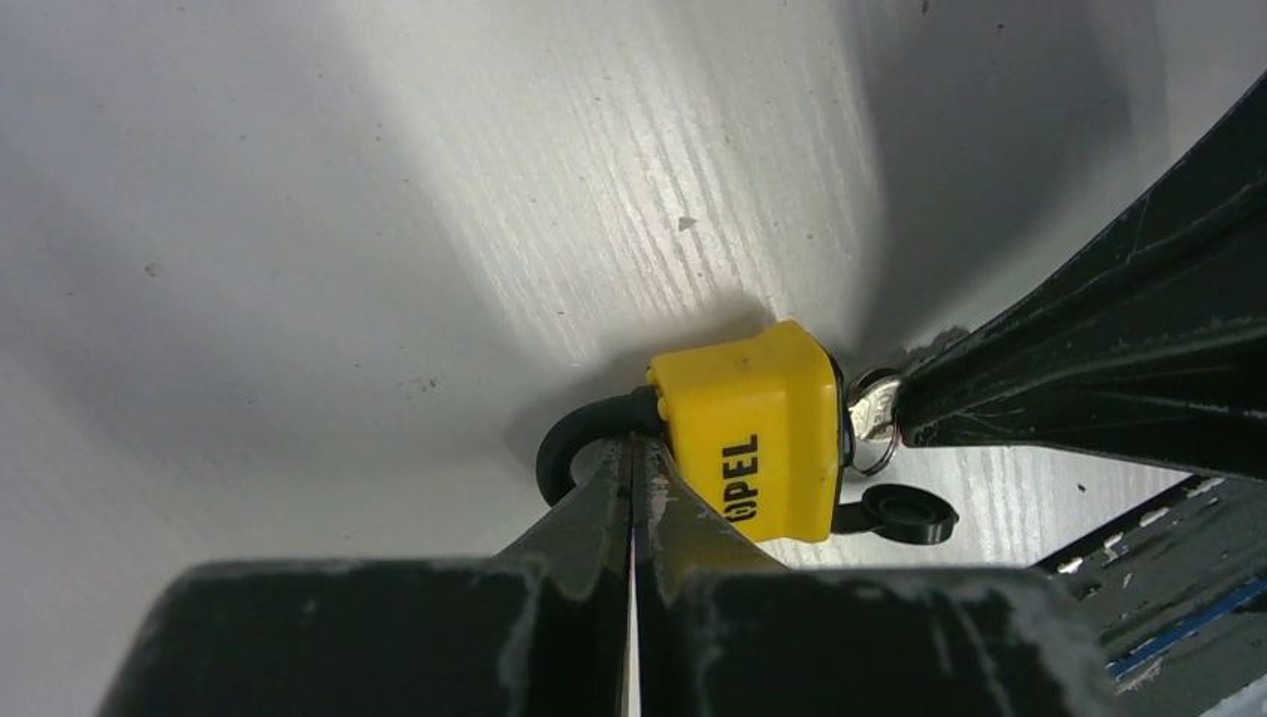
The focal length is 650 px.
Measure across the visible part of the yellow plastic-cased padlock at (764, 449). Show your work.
Real size ≈ 4.4 cm
Edges: (735, 342), (788, 537)
Apparent size = √((788 − 735)² + (537 − 342)²) = 202 px
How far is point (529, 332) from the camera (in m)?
0.14
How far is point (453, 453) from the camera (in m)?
0.14
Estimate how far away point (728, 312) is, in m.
0.15
